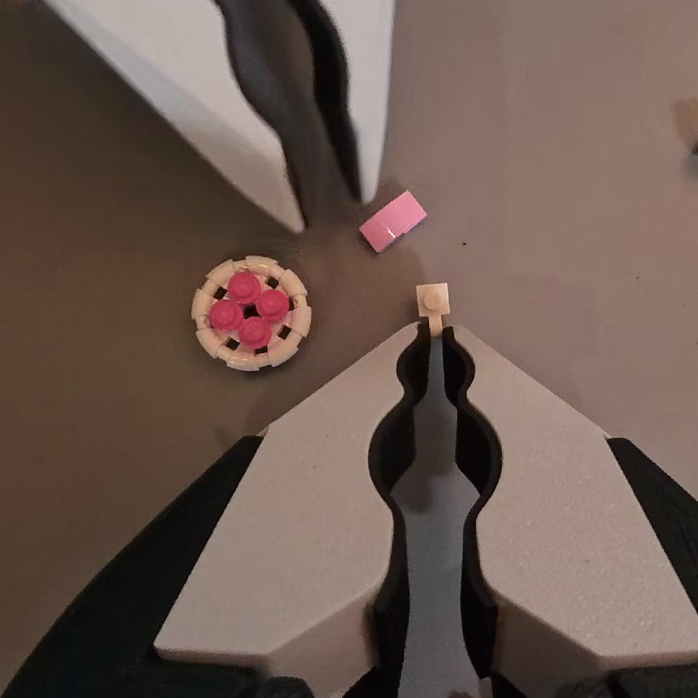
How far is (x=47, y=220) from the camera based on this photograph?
16.3 cm

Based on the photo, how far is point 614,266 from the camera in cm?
15.5

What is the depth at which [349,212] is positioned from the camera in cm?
16.0

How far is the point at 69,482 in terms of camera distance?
0.503 ft

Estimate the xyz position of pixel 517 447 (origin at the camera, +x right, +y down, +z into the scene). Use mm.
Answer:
(28, 16, 91)

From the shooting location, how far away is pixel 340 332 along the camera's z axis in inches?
6.14

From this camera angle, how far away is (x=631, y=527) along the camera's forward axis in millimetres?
73

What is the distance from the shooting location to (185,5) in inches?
4.28

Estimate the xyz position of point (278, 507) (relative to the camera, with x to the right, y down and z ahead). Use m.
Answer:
(-0.009, 0.023, 0.084)

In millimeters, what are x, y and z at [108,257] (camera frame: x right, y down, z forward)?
(-59, -22, 161)

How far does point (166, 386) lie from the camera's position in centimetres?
15.6

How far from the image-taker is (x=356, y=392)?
10.9cm
